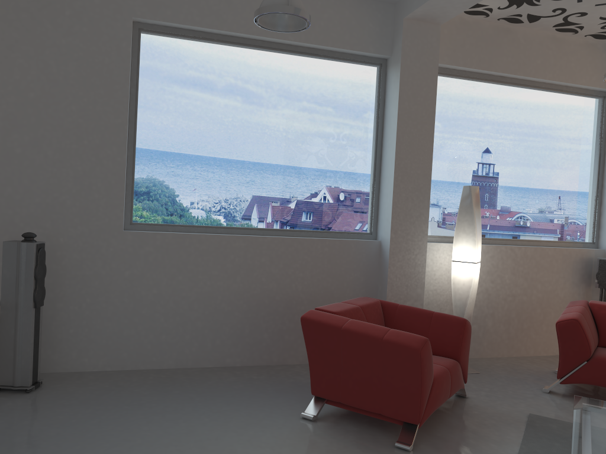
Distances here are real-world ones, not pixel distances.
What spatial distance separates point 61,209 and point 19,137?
2.13 ft

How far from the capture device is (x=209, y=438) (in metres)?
3.28

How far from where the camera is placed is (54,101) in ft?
14.0

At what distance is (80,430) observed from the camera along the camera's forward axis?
3.31m

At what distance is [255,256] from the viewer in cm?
480

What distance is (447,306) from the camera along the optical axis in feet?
17.8

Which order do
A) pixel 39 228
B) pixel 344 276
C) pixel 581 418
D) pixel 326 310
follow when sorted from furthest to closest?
1. pixel 344 276
2. pixel 39 228
3. pixel 326 310
4. pixel 581 418

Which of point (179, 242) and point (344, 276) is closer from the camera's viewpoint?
point (179, 242)

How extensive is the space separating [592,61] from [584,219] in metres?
1.76

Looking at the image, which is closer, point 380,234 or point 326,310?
point 326,310

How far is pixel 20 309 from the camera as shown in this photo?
152 inches

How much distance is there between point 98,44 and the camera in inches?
171

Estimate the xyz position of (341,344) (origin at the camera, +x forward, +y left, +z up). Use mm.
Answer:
(3598, -266, -805)

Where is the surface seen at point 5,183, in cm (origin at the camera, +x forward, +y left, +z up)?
(419, 238, 35)

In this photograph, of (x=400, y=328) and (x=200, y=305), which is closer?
(x=400, y=328)

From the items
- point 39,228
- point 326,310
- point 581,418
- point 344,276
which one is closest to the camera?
point 581,418

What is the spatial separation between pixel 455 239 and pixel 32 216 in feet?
12.2

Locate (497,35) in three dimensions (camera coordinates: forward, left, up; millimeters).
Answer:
(5436, -2020, 1983)

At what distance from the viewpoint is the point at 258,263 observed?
4815mm

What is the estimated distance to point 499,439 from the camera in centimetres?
351

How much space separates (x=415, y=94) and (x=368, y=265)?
5.56 feet

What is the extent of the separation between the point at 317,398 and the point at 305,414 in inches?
5.8

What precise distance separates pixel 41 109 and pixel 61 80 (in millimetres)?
293
